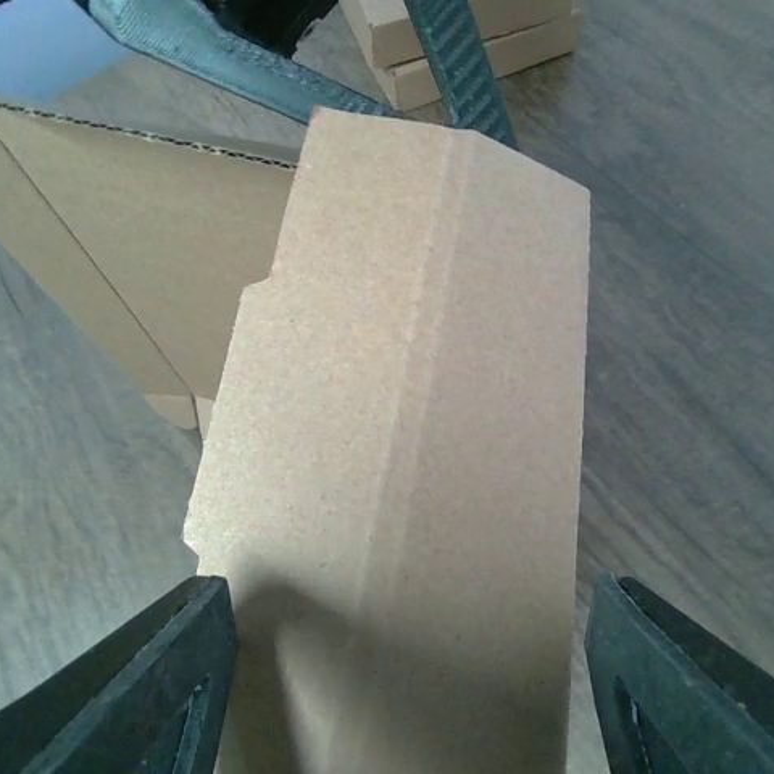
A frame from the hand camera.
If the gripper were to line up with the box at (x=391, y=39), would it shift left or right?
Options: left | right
left
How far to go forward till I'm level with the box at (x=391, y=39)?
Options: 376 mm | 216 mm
376 mm
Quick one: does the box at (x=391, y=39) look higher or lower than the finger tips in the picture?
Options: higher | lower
higher
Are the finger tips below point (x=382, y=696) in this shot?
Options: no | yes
no
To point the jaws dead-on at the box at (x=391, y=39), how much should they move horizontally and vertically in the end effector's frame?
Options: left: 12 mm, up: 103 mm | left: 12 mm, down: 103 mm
left: 12 mm, up: 103 mm
